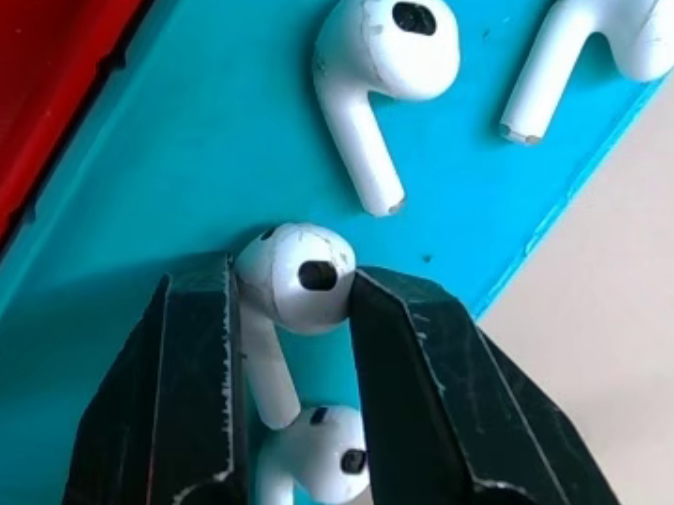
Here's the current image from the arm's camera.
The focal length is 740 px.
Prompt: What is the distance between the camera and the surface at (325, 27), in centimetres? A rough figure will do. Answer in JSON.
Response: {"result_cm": 9}

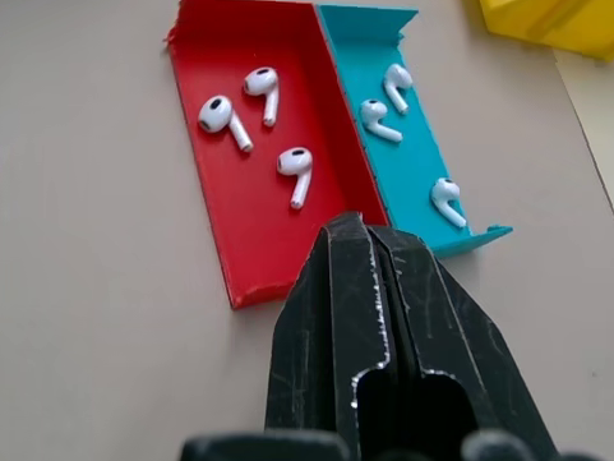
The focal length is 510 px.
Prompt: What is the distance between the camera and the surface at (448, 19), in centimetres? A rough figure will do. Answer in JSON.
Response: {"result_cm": 35}

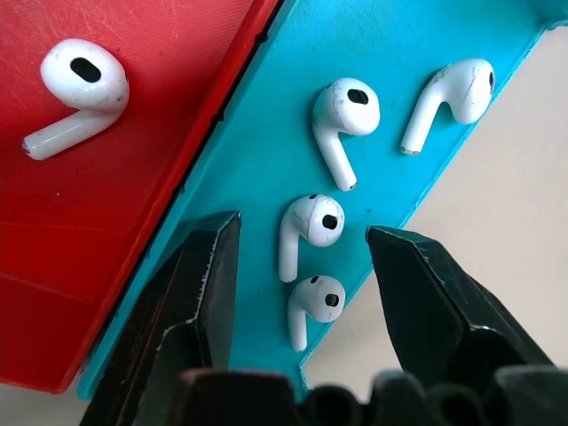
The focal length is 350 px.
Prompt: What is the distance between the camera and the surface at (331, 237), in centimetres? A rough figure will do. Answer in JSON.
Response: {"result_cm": 10}

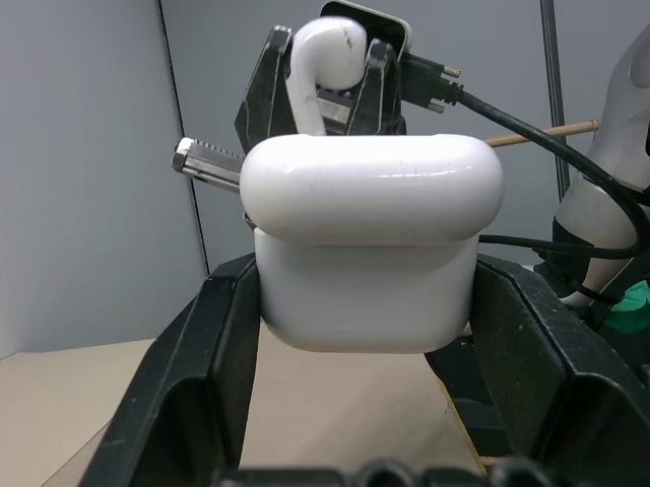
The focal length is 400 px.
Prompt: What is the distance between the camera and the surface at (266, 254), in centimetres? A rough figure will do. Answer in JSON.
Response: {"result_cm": 9}

